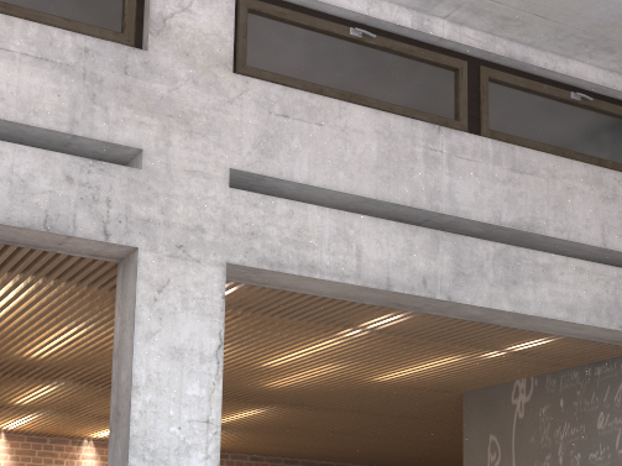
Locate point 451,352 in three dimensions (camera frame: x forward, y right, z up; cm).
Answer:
(824, 106, -91)

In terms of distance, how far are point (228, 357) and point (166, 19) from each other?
3.16 meters

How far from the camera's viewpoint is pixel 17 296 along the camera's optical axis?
270 inches

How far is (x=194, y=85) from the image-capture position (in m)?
6.31

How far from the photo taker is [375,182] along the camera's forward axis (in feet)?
22.2

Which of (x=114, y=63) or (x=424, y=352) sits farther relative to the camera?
(x=424, y=352)

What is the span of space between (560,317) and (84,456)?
7923 mm

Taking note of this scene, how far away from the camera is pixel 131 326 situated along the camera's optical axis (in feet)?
18.9

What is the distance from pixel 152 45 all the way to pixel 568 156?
10.1ft

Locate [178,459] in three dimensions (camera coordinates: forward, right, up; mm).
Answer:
(5630, -700, -1193)

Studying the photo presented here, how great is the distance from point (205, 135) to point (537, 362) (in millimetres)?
3640

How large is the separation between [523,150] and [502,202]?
43 cm

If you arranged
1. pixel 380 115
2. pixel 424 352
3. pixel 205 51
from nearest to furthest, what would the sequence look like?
pixel 205 51 < pixel 380 115 < pixel 424 352

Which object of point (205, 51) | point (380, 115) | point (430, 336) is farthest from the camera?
point (430, 336)

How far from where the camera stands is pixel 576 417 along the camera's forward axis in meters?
8.56

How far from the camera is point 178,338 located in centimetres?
583

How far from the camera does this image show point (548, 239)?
7437 millimetres

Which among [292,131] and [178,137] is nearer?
[178,137]

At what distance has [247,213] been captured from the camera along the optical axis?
6262mm

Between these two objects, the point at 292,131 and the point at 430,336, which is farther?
the point at 430,336

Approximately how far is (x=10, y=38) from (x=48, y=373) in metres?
4.20

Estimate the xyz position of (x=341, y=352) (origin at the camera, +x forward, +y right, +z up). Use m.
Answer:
(8.35, 0.24, -0.92)

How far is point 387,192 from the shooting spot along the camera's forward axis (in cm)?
680
